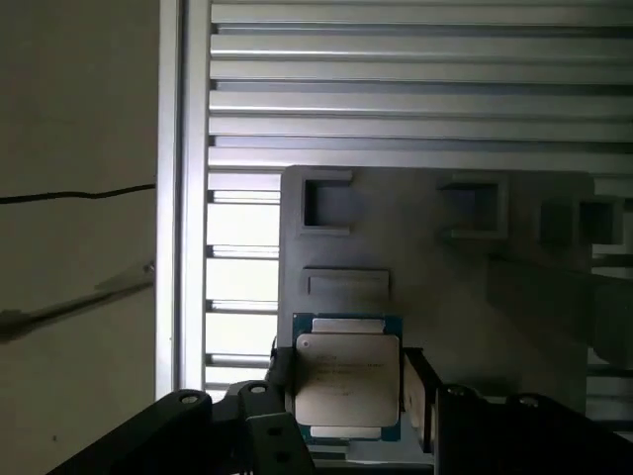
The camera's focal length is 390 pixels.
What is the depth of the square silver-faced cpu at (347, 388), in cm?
15.9
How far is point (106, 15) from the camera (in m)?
1.128
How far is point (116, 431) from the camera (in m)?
0.088
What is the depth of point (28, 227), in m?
1.149
